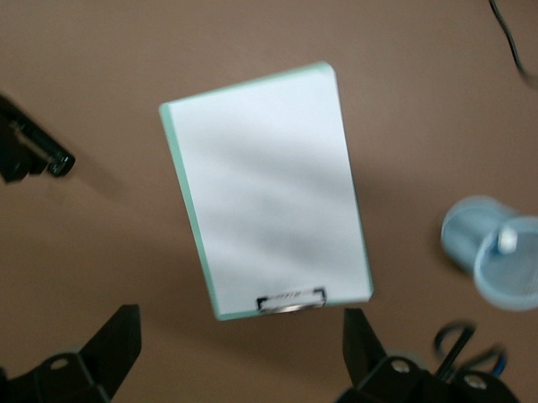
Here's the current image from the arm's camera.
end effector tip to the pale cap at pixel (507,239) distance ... 0.285 meters
